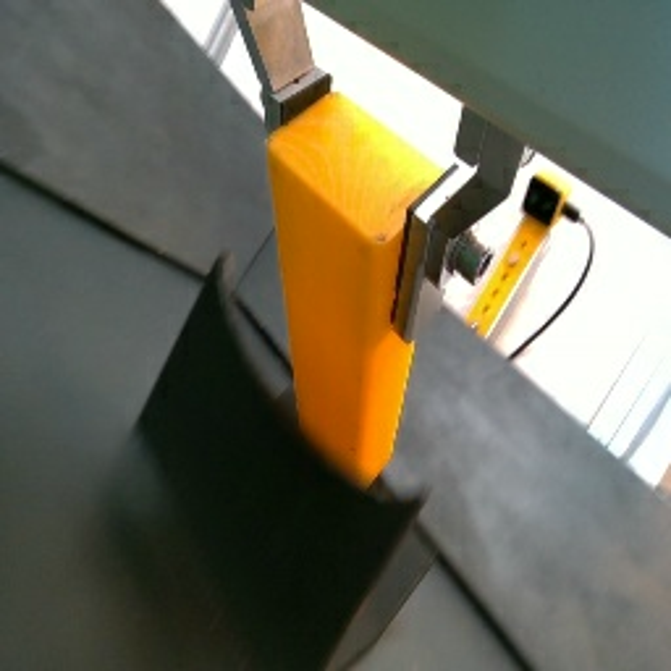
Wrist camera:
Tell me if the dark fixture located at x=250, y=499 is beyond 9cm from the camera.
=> yes
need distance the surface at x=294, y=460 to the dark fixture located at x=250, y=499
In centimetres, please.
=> ~2.3cm
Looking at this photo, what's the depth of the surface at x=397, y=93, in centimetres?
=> ~73.6cm
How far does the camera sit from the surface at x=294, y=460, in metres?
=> ~0.150m
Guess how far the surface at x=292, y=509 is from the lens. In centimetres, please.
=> ~14.8cm
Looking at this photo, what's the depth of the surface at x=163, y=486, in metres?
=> ~0.177m
